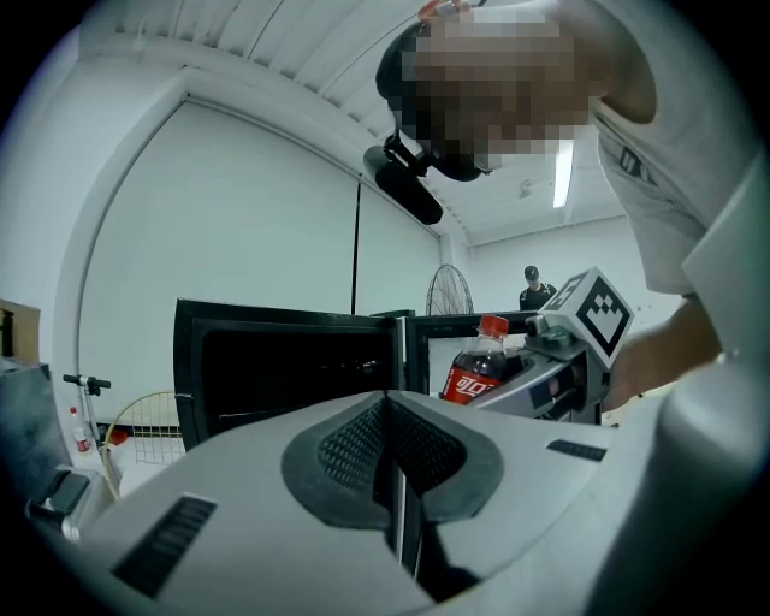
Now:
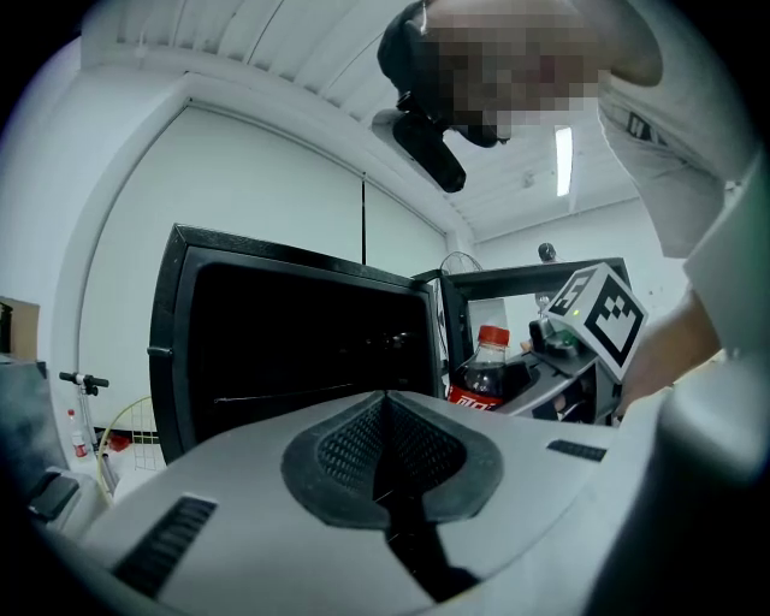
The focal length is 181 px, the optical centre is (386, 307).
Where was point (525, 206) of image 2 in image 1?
[521, 214]
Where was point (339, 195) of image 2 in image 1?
[334, 198]
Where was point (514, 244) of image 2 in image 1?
[508, 251]
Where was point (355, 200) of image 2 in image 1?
[350, 203]
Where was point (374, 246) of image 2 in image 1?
[366, 252]
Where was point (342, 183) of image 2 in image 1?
[337, 186]
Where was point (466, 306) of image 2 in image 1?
[427, 342]
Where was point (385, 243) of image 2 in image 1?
[377, 249]
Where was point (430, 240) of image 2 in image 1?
[423, 242]
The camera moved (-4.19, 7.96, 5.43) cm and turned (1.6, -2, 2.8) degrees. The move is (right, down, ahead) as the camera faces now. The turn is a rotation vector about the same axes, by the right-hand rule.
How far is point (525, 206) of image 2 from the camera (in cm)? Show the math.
Match in image 1: (521, 214)
Lens distortion: too large to triangulate
Depth by eye ≈ 239.1 cm
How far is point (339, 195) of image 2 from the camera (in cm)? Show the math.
Match in image 1: (334, 198)
Lens distortion: too large to triangulate
Depth by eye ≈ 140.6 cm
